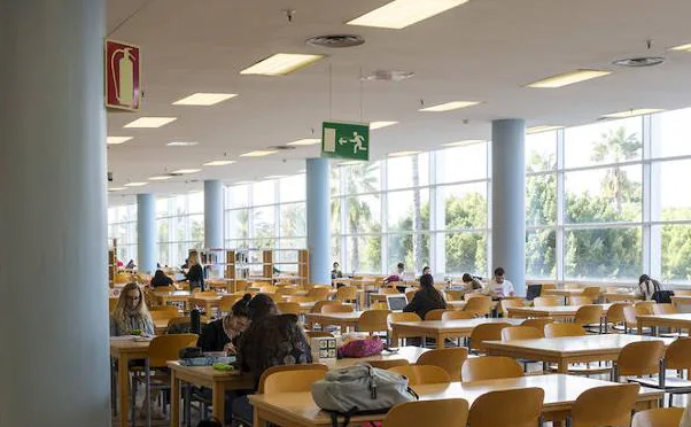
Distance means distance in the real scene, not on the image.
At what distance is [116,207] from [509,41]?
33.8m

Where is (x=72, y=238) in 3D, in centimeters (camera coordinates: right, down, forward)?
(-163, 15, 590)

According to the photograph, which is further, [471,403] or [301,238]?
[301,238]

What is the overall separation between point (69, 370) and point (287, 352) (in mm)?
1312

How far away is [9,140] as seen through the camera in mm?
5805

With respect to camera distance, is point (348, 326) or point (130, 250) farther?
point (130, 250)

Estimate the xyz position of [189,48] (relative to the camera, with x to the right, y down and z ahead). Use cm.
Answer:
(-154, -163, 986)

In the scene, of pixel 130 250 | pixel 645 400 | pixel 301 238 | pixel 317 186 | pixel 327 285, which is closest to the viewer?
pixel 645 400

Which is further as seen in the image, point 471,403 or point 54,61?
point 54,61

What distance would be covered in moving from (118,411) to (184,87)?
5.13 meters

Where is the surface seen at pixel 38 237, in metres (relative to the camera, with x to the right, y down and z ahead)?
(-1.81, 0.15, 5.83)

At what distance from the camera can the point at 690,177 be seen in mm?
15508

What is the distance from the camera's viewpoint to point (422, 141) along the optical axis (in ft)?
61.0

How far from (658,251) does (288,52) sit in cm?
865

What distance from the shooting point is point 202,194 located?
111ft

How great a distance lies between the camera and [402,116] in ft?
49.0

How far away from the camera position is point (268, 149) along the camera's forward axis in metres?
19.7

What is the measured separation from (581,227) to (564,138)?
1736mm

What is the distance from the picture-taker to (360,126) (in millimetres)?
12091

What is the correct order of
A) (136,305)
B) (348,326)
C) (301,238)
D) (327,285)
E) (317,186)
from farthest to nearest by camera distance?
(301,238), (317,186), (327,285), (348,326), (136,305)

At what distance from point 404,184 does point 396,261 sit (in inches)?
73.2

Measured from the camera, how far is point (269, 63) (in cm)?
1077

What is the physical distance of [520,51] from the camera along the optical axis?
10.0m
